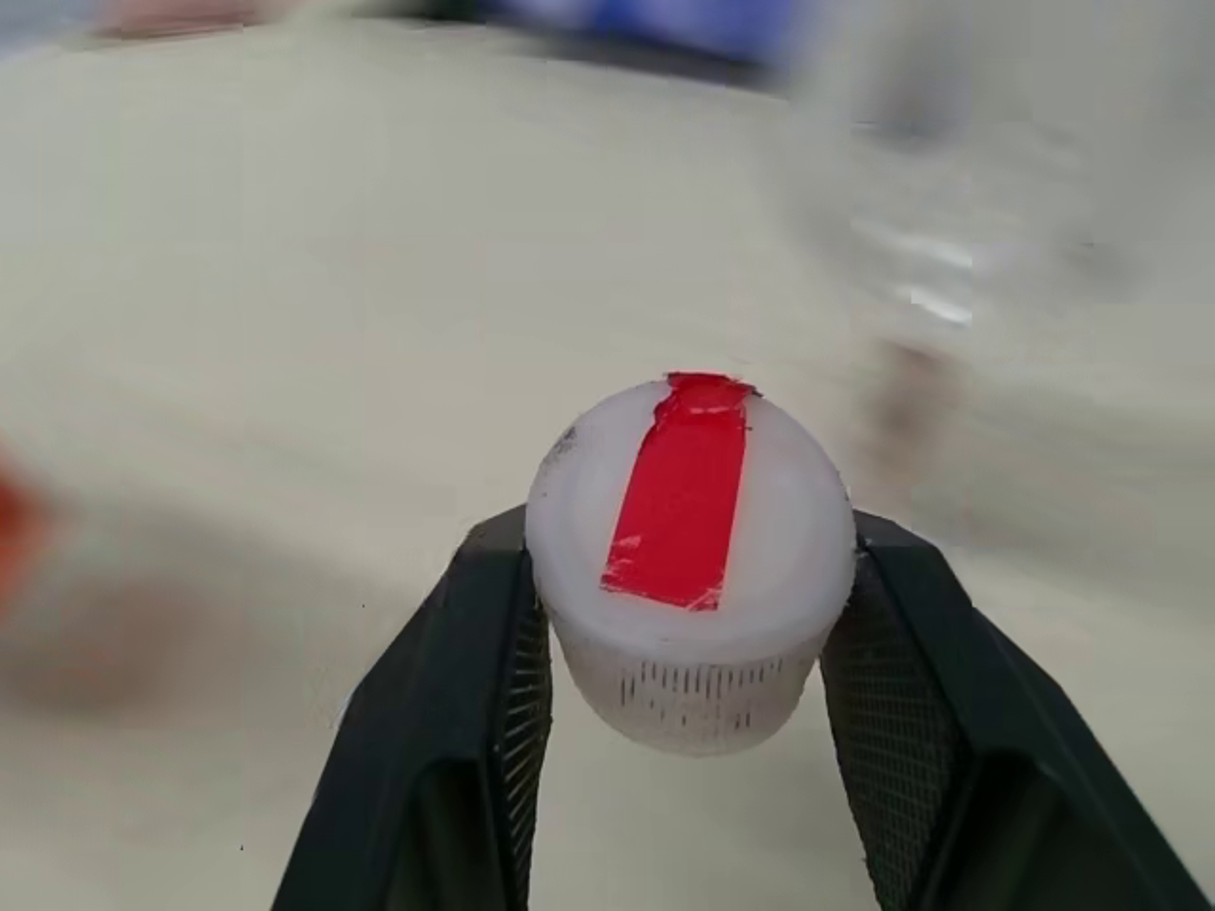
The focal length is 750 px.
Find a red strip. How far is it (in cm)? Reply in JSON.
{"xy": [690, 560], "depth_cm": 7.0}
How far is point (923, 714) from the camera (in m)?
0.064
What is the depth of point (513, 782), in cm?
6.2
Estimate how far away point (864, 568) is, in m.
0.078
